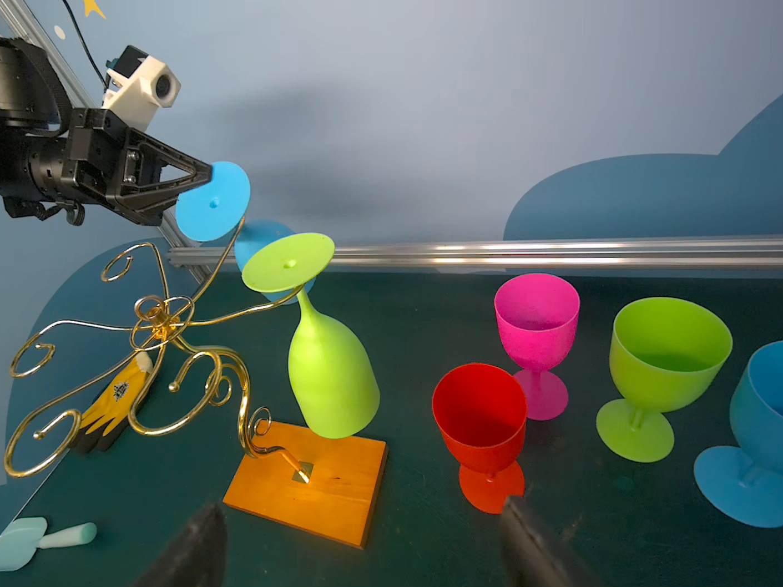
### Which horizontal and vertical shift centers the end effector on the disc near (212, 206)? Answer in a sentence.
The offset is 125mm left and 10mm up.

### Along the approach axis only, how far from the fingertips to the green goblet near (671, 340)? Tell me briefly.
251mm along the approach axis.

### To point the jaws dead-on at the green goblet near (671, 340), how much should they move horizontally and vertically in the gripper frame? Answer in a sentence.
Move 317mm right and 109mm down.

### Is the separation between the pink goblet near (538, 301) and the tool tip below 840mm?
Yes.

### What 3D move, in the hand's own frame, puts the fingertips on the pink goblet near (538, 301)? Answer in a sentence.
It's 221mm right, 107mm down and 334mm forward.

